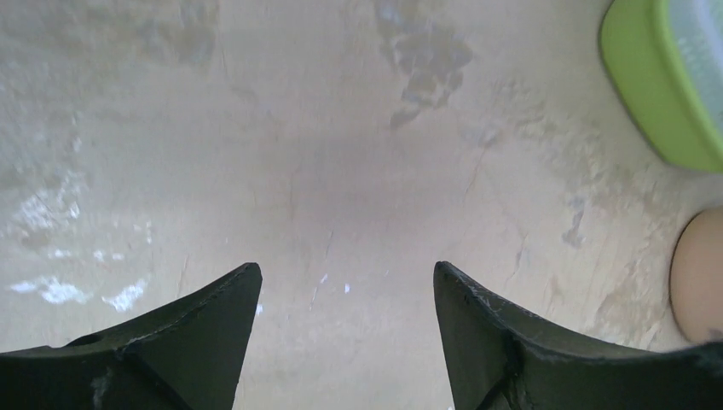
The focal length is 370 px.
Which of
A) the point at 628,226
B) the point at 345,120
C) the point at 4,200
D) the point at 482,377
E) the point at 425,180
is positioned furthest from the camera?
the point at 628,226

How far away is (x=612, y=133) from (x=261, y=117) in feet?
1.322

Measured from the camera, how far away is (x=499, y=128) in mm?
364

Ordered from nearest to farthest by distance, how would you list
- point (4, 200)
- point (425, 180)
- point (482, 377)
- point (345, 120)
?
point (482, 377) < point (4, 200) < point (345, 120) < point (425, 180)

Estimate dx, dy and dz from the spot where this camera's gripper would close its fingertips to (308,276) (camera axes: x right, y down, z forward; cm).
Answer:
(-3.9, 3.0, 14.5)

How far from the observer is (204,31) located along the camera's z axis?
0.258 metres

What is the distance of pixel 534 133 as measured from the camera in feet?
1.255

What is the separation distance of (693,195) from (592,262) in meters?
0.218

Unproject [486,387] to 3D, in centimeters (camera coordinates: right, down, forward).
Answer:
(2.9, 4.3, 8.9)

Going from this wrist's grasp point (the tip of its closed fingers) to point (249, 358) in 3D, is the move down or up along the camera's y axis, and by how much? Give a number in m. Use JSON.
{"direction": "down", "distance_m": 0.089}

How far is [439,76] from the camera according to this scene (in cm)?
33.6

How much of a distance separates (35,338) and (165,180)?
0.123 m

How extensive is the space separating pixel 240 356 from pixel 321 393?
0.205 m

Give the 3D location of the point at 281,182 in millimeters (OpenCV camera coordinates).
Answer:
(-65, -20, 283)

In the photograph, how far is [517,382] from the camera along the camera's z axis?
7.2cm

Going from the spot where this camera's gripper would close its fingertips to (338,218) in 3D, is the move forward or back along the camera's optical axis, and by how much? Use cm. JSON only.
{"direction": "forward", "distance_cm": 15.4}

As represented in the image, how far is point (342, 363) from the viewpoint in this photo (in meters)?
0.307

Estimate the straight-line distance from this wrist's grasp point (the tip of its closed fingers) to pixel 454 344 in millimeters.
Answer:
51

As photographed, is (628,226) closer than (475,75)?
No

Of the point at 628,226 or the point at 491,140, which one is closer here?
the point at 491,140

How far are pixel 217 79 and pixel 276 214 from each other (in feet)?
0.350

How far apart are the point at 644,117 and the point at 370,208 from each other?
35.5 centimetres

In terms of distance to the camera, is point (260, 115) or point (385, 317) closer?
point (260, 115)

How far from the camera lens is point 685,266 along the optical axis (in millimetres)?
466

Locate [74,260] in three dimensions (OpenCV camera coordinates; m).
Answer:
(-0.187, 0.033, 0.233)

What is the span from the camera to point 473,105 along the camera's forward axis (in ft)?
1.153

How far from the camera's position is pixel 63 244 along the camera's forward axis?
0.756 ft
